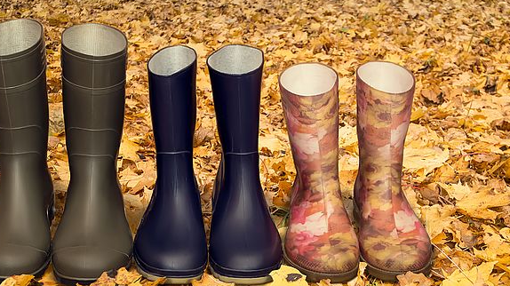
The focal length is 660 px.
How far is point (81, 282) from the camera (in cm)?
74.7
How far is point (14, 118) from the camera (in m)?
0.77
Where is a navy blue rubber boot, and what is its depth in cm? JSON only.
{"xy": [240, 172], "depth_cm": 77.5}
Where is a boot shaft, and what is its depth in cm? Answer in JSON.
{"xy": [14, 86], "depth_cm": 74.5}
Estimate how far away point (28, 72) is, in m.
0.75
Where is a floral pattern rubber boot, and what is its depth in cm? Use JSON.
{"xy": [316, 177], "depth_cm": 80.3}
